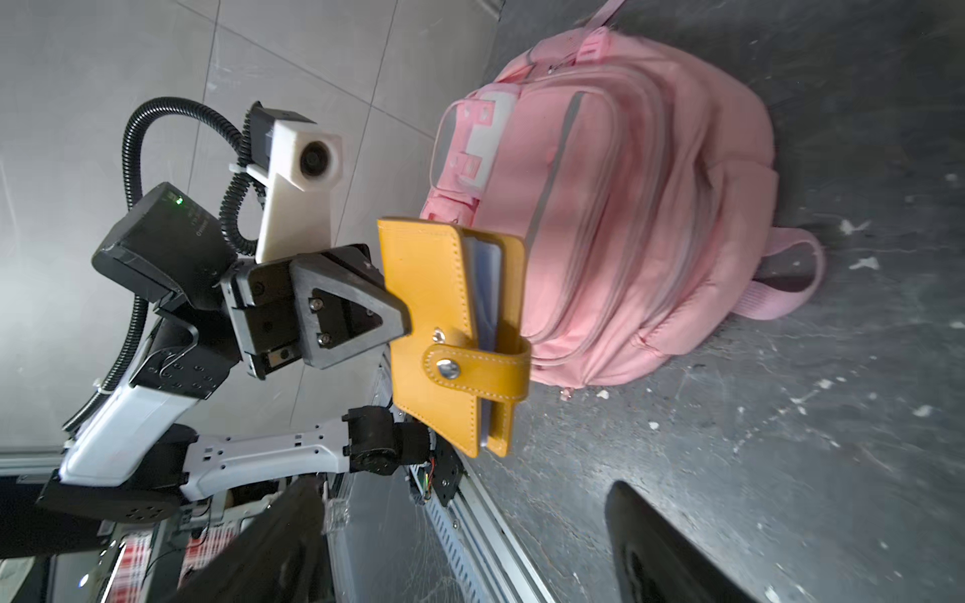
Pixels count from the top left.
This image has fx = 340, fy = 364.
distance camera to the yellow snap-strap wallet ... 158 mm.
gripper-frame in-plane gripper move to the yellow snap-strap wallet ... Left: 11 mm and up: 8 mm.
